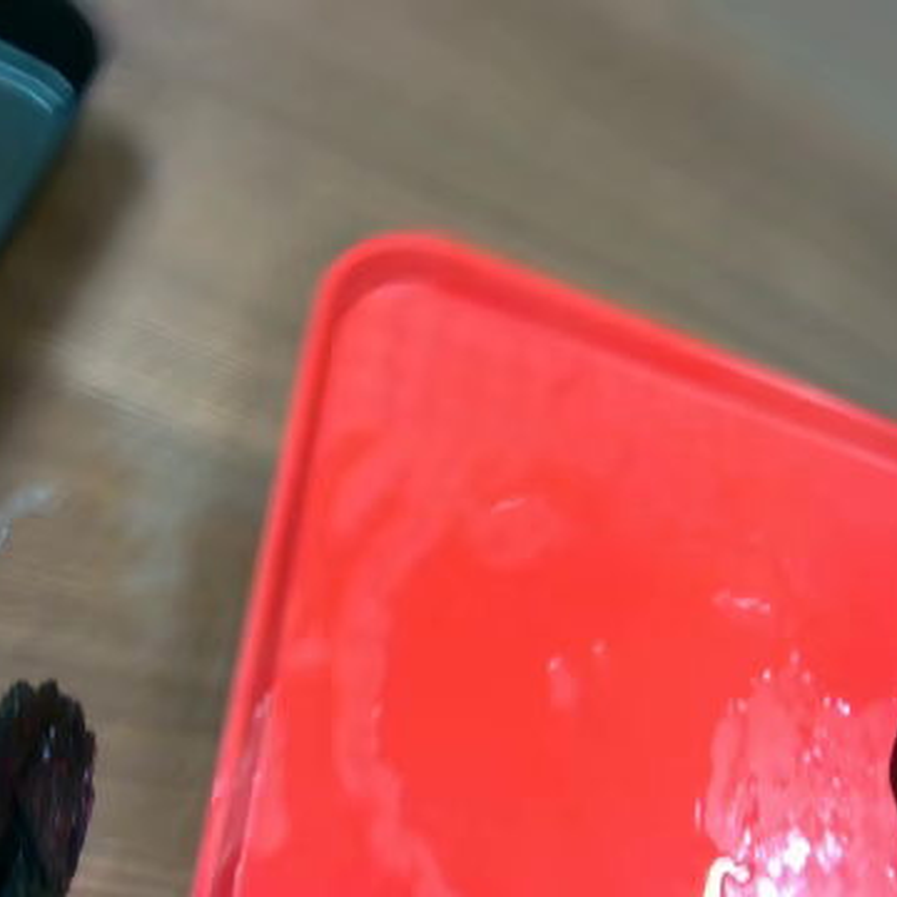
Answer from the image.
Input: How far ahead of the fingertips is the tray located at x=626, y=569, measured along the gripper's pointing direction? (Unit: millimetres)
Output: 192
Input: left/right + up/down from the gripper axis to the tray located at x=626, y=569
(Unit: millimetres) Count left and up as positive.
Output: -52, -108
